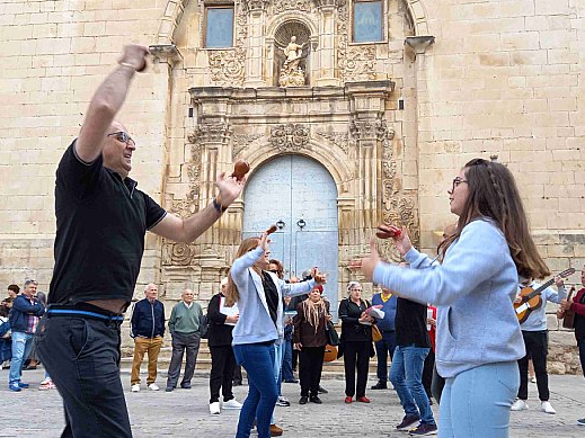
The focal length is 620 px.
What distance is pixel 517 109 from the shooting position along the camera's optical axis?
13.7 m

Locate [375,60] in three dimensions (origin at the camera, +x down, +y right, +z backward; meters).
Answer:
(-3.84, 2.02, -15.06)

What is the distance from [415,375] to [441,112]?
29.2 feet

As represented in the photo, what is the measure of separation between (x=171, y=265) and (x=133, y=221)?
469 inches

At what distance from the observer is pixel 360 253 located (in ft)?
46.4

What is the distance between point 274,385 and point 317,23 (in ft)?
39.9

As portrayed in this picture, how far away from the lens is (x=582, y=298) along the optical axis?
23.7 ft

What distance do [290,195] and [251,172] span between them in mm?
1117

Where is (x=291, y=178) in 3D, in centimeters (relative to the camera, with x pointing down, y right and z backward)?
(-97, -3, -1498)

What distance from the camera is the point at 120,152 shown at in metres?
2.88

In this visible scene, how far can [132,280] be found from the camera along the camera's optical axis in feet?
9.16

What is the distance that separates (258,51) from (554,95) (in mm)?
6959

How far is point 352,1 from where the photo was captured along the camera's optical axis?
15.5 m

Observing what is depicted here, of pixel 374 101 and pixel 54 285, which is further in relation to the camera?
pixel 374 101

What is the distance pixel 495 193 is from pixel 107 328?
1.76 metres

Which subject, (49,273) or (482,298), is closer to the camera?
(482,298)

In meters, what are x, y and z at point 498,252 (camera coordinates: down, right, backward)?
(0.13, 0.81, -2.42)

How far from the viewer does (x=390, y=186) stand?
47.0ft

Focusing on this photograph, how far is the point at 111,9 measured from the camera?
15.6 metres

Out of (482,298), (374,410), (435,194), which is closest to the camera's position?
(482,298)

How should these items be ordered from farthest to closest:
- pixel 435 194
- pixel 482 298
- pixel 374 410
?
pixel 435 194, pixel 374 410, pixel 482 298

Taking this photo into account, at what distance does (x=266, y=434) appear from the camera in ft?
15.9

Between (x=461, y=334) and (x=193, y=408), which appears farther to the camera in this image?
(x=193, y=408)
